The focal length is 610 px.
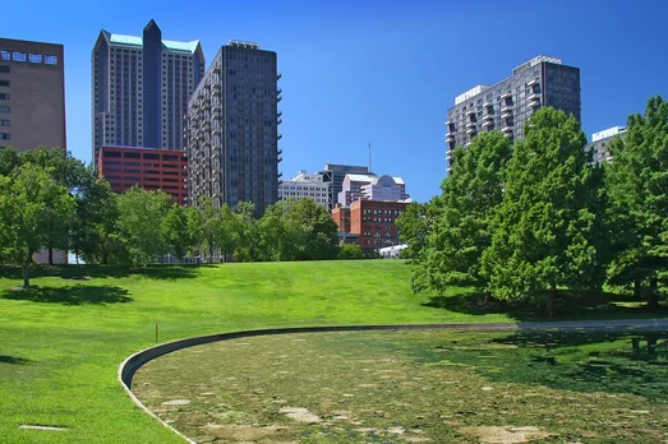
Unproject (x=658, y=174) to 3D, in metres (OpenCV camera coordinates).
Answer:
(25.11, -3.70, 47.37)

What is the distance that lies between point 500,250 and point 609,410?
3058 cm

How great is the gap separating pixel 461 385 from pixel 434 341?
46.0ft

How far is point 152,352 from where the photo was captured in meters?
25.3

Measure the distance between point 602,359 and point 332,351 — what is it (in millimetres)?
10916

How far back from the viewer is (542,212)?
43.3m

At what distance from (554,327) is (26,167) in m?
47.2

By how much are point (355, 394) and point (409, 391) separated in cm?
159

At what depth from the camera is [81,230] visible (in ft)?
226

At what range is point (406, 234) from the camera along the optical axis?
182 feet

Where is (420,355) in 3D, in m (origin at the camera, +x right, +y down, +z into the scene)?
(3.61, 5.54, 25.20)

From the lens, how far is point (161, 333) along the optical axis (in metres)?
32.4

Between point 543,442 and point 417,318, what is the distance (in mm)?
32984

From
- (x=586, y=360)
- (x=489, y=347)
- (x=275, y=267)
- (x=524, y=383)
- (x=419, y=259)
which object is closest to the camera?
(x=524, y=383)

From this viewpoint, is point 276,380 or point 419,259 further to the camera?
point 419,259

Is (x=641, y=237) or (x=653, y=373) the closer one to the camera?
(x=653, y=373)

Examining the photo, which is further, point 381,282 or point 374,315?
point 381,282

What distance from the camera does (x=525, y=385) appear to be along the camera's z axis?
695 inches

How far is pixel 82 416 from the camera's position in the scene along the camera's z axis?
11.3m

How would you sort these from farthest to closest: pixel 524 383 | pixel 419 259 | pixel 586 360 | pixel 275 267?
pixel 275 267
pixel 419 259
pixel 586 360
pixel 524 383

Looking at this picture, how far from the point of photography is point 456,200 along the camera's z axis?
50.9m

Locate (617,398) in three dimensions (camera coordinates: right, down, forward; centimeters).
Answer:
(728, 455, 1567)

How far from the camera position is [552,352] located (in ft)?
85.6
